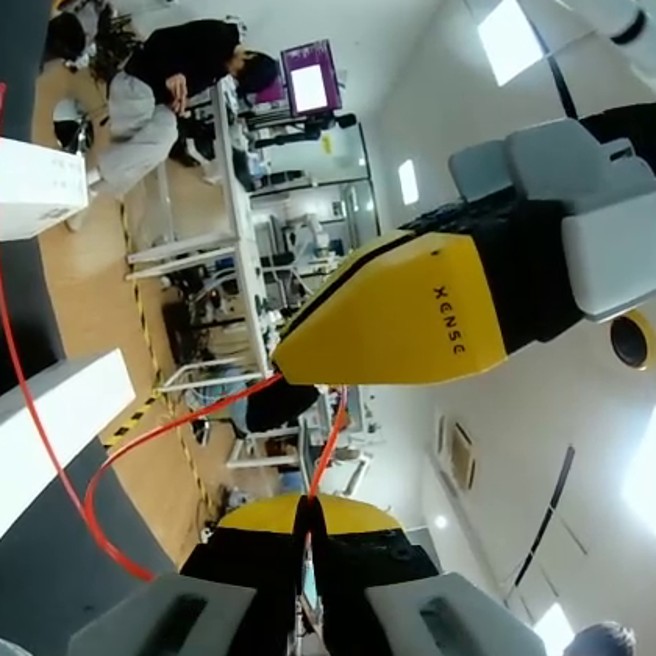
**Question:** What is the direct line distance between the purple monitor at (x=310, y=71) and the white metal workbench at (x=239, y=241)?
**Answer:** Roughly 1383 mm.

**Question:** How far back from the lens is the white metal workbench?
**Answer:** Roughly 1641 mm.

